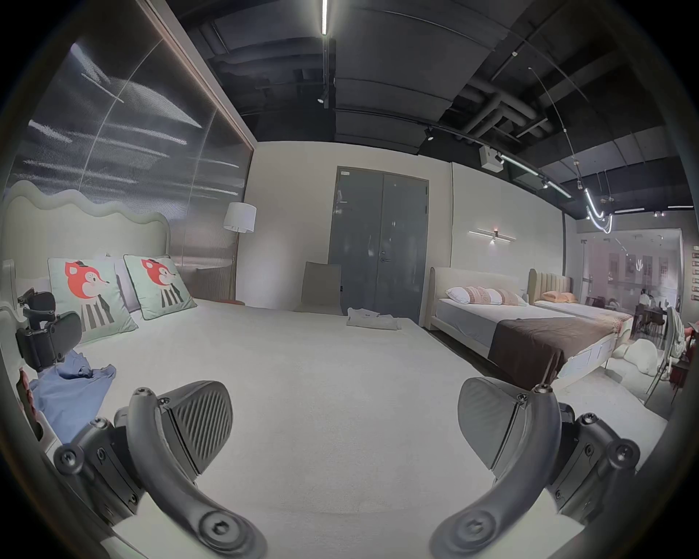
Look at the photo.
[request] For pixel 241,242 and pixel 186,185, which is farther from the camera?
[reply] Pixel 241,242.
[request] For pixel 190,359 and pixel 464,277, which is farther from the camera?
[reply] Pixel 464,277.
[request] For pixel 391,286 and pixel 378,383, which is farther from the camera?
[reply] Pixel 391,286.
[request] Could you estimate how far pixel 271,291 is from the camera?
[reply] About 283 centimetres.
